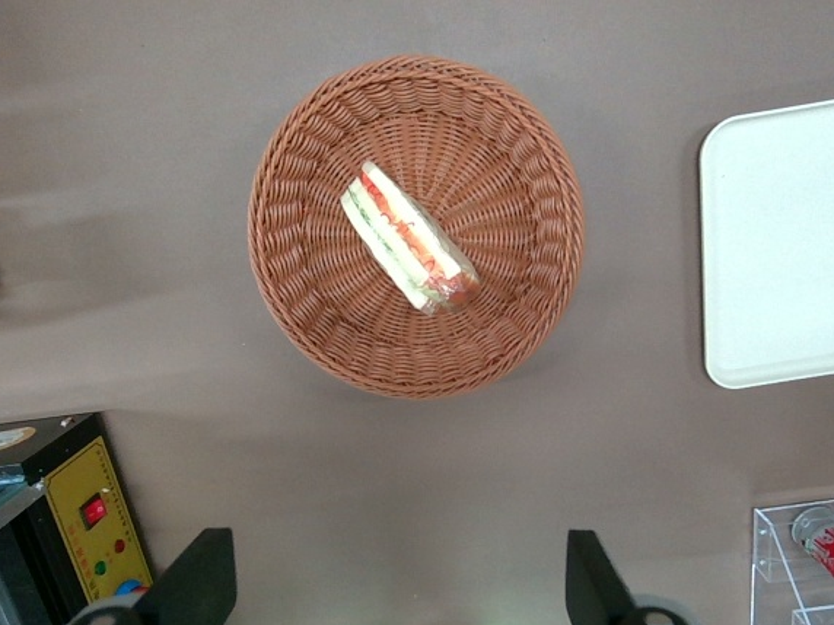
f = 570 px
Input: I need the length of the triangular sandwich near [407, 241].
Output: 151 mm end to end.
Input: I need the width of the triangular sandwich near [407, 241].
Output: Something like 55 mm.
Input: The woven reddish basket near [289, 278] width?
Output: 289 mm or so.
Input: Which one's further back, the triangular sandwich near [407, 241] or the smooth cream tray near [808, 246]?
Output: I think the smooth cream tray.
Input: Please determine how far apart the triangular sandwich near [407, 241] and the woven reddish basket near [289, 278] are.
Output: Roughly 139 mm in a straight line.
